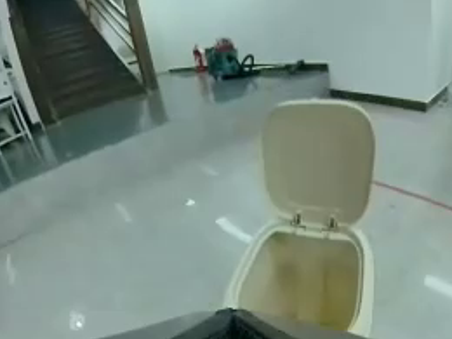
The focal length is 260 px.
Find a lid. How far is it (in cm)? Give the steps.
Location: (319, 146)
Edge pixels: (263, 161), (372, 161)
Span in pixels = 372 - 263 = 109 px
Actual span: about 18.1 cm
Depth = focal length * actual span / span in pixels = 260 * 18.1 / 109 = 43.2 cm
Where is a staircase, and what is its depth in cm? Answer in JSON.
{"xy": [84, 75], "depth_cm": 299.0}
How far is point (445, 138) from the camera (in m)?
1.524
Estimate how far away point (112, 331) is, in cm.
73.1
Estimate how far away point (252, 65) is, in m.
3.015
